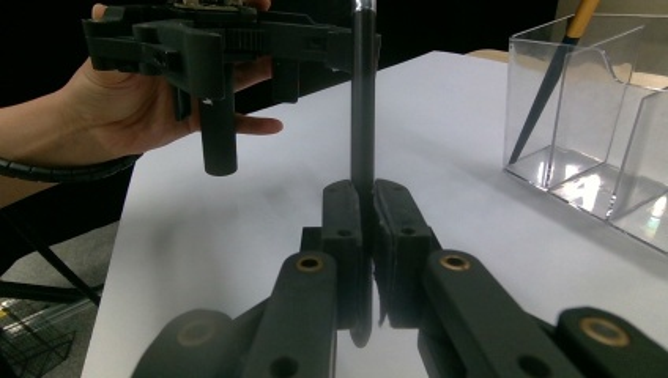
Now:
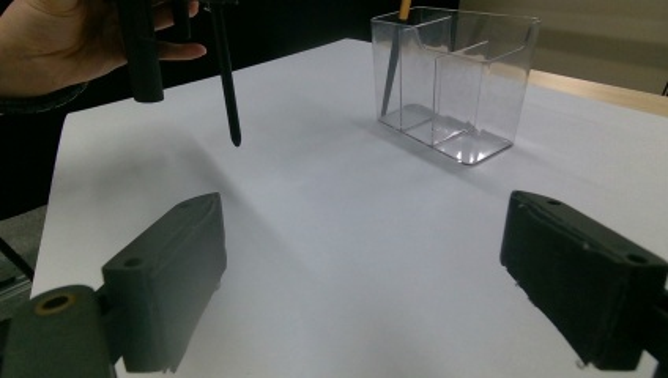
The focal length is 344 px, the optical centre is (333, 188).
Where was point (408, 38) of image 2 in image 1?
[583, 64]
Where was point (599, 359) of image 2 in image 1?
on the gripper
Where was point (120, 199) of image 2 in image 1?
[182, 269]
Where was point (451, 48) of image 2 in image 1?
[638, 70]
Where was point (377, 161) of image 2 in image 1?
[518, 238]
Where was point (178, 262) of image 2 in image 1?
on the gripper
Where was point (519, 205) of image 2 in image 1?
on the gripper
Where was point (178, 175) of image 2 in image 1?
[249, 239]
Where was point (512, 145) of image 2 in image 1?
out of view
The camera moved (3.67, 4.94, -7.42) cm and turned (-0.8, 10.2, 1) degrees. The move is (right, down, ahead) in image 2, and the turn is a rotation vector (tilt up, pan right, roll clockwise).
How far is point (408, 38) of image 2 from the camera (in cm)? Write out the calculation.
In image 1: (583, 64)
Lens distortion: small
Without the rotation = (583, 64) rotated by (0.8, -10.2, -1) degrees = (498, 68)
Shift in x = 498 - 408 = 90 px
Pixels from centre = 498 - 333 = 165 px
Depth = (focal length · move right - pixels from centre · move ahead) / shift = (344 · 3.67 - 165 · (-7.42)) / 90 = (1262.48 - (-1224.3)) / 90 = 2486.78 / 90 = 27.6 cm
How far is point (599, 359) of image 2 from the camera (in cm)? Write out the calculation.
In image 1: it moves with the camera, so can't triangulate
Estimated depth ≈ 6.6 cm
